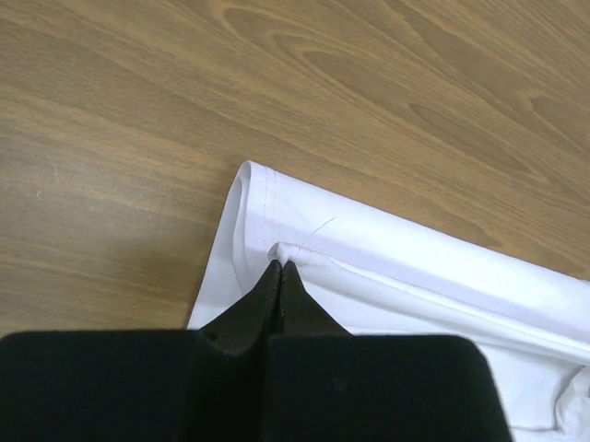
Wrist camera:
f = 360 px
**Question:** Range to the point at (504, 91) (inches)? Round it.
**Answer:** 13 inches

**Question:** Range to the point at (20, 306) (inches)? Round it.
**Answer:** 7 inches

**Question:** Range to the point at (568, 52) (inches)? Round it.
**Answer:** 15 inches

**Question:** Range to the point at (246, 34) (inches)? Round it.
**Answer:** 9 inches

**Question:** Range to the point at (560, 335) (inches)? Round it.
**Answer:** 12 inches

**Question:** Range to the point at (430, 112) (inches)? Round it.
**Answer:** 12 inches

